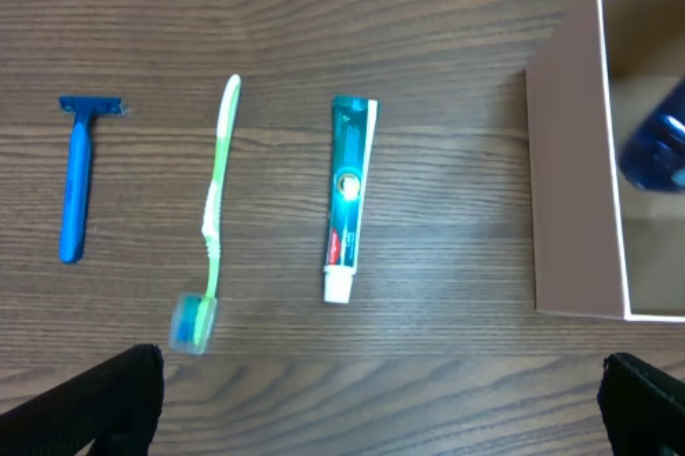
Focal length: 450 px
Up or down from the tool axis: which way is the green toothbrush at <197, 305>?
down
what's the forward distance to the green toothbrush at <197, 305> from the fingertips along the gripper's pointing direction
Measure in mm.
154 millimeters
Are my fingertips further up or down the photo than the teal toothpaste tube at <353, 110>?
down
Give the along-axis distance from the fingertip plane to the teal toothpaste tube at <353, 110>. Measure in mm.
246 millimeters
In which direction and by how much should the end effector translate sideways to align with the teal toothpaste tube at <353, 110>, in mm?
left by 22 millimeters
